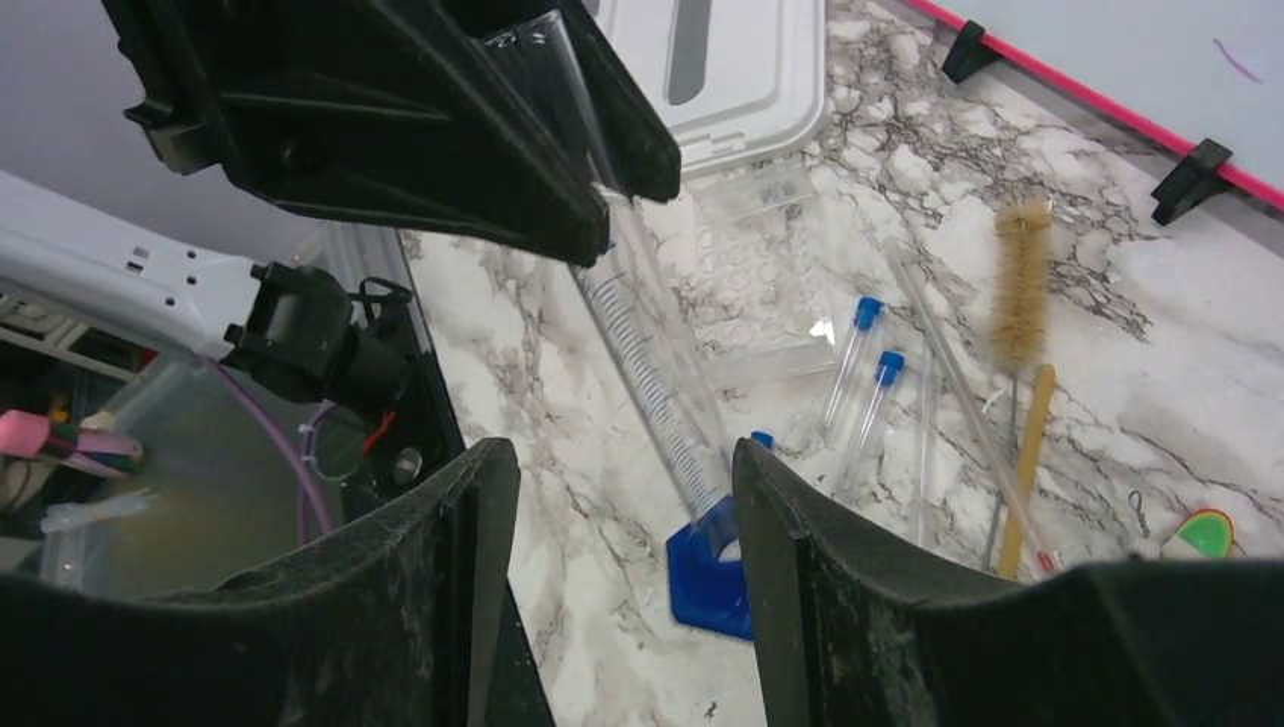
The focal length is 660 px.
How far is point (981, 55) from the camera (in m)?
0.397
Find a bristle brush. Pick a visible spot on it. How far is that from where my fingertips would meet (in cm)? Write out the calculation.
Where the fingertips would meet: pixel (622, 451), depth ≈ 14.9 cm
Bristle brush: pixel (1022, 220), depth ≈ 34.1 cm
Ahead = object depth − fingertip depth = 34.1 − 14.9 = 19.2 cm
Right of the fingertips ≈ 20.2 cm
Down from the fingertips ≈ -9.6 cm
Distance = √(ahead² + right² + down²) = √(19.2² + 20.2² + (-9.6)²) = 29.5 cm
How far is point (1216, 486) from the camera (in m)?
0.279
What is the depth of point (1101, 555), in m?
0.289
